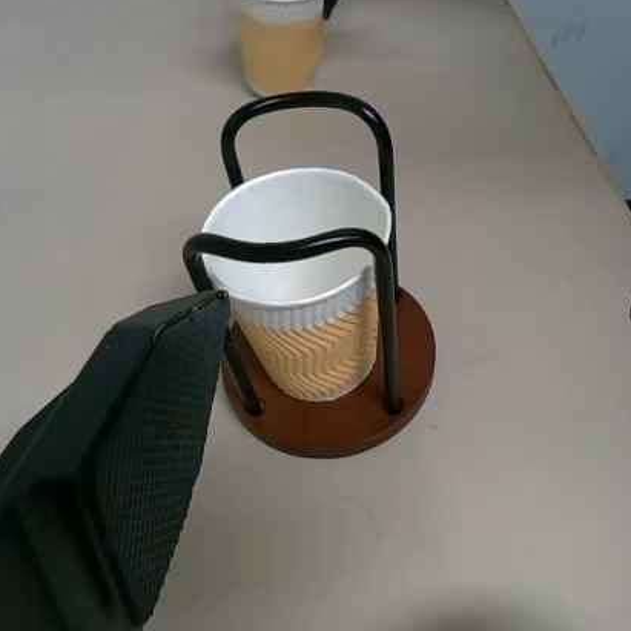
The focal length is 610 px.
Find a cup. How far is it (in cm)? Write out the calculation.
Location: (280, 13)
Opposite edges: (239, 27), (321, 13)
Span in pixels = sqrt((321 - 239)^2 + (27 - 13)^2) = 83 px
Real span: about 5.7 cm
Distance from the camera = focal length * real span / span in pixels = 610 * 5.7 / 83 = 41.9 cm
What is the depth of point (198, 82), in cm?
45.8
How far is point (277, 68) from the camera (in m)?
0.432
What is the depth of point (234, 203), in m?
0.242
